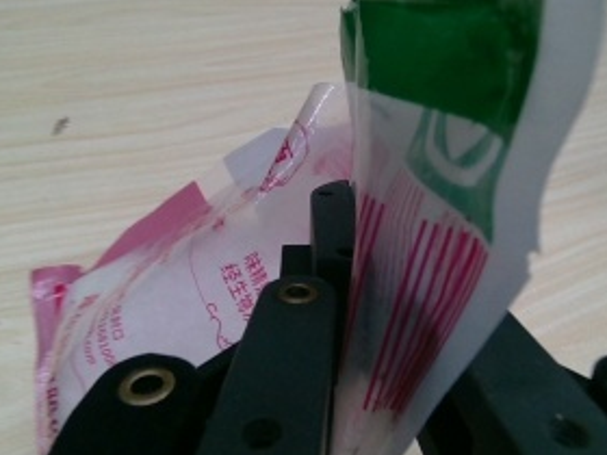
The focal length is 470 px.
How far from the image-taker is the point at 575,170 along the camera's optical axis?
290 millimetres

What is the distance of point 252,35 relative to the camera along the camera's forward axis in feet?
1.115

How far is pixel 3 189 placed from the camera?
0.237 meters

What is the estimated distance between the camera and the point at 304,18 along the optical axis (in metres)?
0.363

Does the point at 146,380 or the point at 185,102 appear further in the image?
the point at 185,102

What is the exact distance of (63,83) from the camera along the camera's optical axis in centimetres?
28.8

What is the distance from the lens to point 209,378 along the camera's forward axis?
64 mm

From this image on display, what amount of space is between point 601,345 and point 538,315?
3.1 centimetres

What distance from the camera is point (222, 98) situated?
0.295 meters

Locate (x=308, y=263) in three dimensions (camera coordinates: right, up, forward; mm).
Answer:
(1, -7, 97)

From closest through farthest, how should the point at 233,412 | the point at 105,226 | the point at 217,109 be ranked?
the point at 233,412, the point at 105,226, the point at 217,109

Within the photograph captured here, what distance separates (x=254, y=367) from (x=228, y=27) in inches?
13.06

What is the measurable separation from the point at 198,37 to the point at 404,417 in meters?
0.321

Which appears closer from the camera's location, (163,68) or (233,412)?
(233,412)

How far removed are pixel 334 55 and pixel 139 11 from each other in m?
0.146

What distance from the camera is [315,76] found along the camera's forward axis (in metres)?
0.318

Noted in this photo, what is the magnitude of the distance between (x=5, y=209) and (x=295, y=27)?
234mm

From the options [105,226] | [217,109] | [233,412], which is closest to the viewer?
[233,412]

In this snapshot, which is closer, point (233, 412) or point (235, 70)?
point (233, 412)

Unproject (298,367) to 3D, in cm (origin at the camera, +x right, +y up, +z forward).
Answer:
(-0.1, -1.8, 6.0)

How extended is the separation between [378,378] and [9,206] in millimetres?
222

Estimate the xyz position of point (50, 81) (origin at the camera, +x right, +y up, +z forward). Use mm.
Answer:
(-153, 89, 288)

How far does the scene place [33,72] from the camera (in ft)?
0.956
